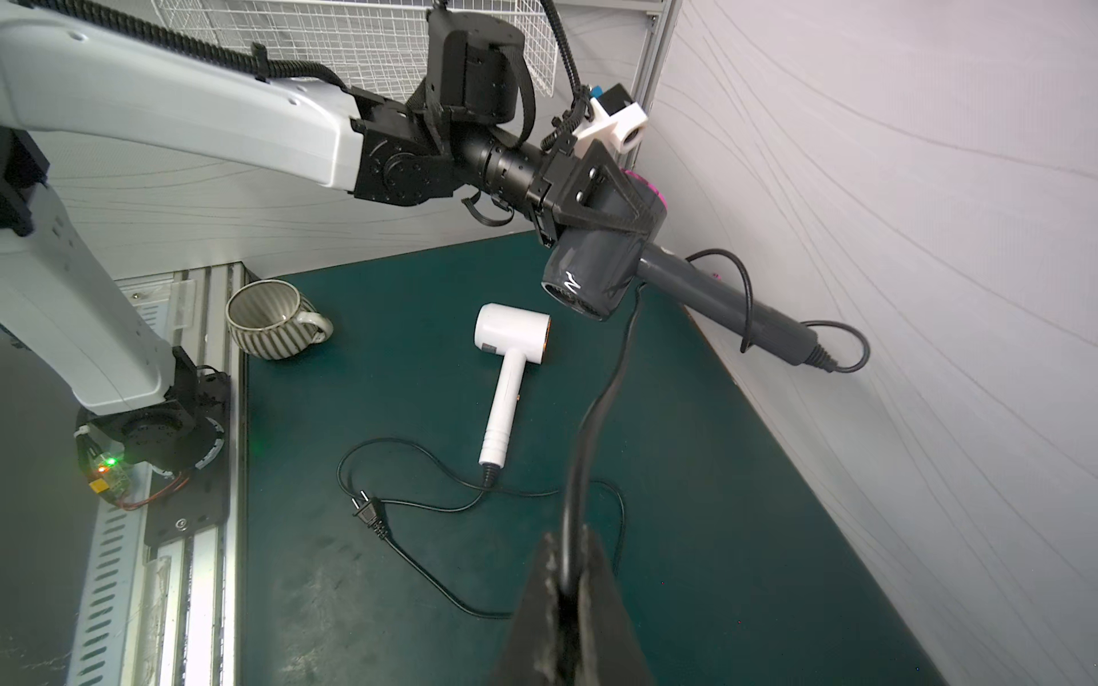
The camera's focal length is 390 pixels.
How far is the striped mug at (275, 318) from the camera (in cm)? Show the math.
Actual span ≈ 11.4 cm
Edge pixels: (258, 281), (293, 356)
Span in pixels = √((293 - 258)² + (356 - 281)²) = 83 px
Depth = focal length × actual span / span in pixels = 390 × 11.4 / 83 = 53.6 cm
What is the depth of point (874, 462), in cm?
52.5
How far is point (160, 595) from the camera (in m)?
0.41
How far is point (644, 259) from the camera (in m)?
0.30
